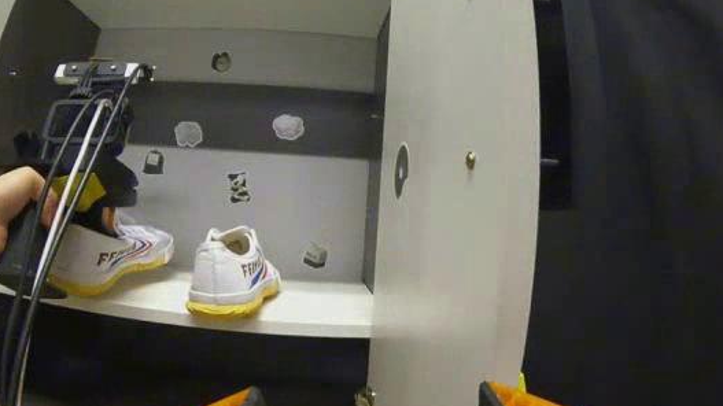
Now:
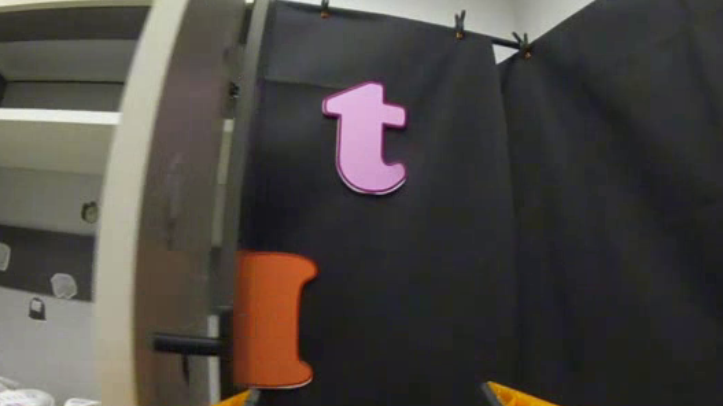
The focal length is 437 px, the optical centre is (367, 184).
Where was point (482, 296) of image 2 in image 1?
[577, 170]
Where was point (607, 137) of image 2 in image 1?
[686, 36]
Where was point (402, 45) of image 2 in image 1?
out of view
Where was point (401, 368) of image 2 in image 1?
hidden
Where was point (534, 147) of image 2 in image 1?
[619, 44]
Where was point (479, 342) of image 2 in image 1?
[574, 213]
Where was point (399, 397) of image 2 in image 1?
hidden
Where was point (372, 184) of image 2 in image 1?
hidden
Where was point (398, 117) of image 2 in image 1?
hidden
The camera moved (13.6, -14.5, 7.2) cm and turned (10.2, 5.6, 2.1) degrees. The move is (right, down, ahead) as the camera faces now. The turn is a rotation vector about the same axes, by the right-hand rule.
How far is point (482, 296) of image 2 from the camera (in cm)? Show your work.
Same point in image 1: (577, 170)
Lens distortion: too large to triangulate
Depth by eye ≈ 82.4 cm
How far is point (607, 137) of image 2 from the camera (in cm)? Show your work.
Same point in image 1: (686, 36)
Lens distortion: too large to triangulate
Depth by eye ≈ 73.7 cm
